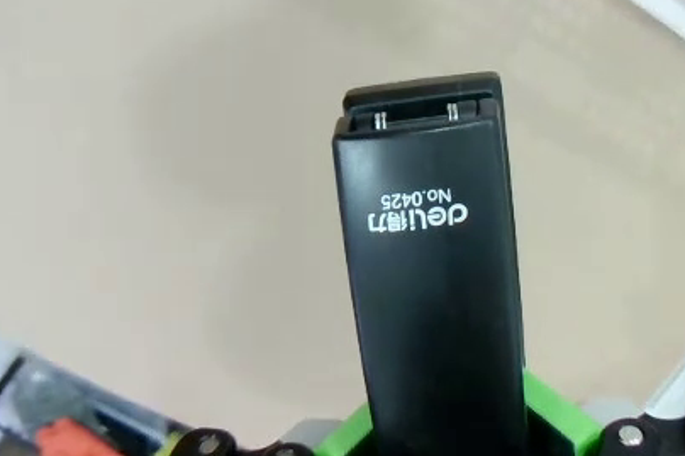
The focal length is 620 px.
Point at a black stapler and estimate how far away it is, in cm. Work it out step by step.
Pixel: (429, 321)
Edges: (358, 338), (522, 321)
Size in the image = sqrt((522 - 358)^2 + (338 - 321)^2) = 165 px
Physical size: about 2.9 cm
Depth = focal length * physical size / size in the image = 620 * 2.9 / 165 = 10.9 cm
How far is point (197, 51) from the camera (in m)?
0.339
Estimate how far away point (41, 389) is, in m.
1.300
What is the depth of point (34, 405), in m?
1.320
